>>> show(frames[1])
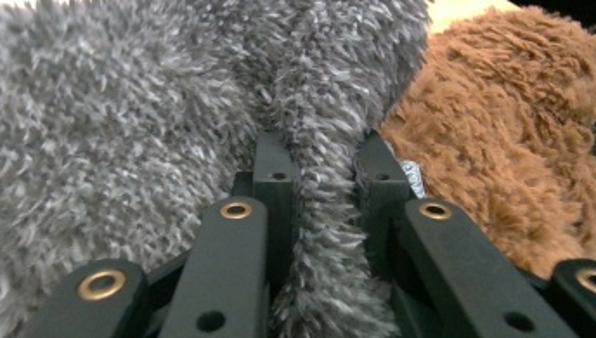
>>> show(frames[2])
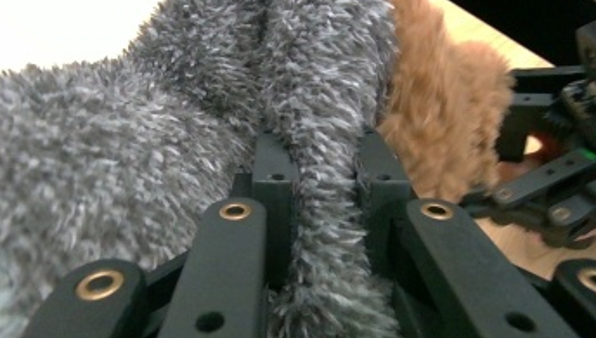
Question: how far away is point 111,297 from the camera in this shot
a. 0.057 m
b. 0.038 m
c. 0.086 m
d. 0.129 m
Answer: a

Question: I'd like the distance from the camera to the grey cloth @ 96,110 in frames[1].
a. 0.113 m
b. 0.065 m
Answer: a

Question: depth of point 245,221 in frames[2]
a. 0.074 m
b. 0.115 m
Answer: a

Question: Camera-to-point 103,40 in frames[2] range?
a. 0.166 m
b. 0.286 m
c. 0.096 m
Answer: b

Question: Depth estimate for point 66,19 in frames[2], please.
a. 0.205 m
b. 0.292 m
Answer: b

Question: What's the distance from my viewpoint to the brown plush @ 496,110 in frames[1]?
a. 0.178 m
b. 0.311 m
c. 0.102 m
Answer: a

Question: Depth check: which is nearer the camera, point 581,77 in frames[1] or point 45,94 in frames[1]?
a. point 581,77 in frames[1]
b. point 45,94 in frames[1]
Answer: b

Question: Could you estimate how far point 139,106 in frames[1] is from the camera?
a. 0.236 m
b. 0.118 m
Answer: b

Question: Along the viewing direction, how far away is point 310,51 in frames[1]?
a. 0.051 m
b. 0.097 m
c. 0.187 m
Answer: b

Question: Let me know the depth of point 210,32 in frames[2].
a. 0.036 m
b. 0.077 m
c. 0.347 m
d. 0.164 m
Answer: d

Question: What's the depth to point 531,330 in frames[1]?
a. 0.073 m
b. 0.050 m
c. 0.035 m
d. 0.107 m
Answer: b

